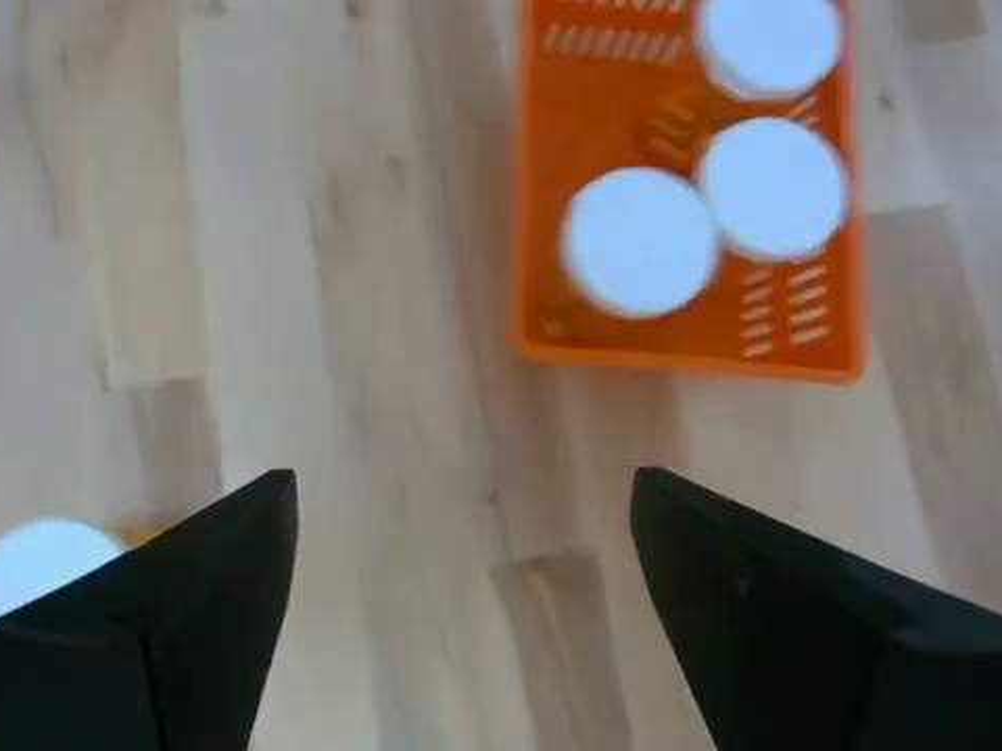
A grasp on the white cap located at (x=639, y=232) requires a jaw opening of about 4.6 cm.
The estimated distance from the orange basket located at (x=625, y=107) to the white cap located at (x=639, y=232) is 11.0 cm.
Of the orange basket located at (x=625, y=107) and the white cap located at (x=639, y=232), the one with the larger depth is the orange basket.
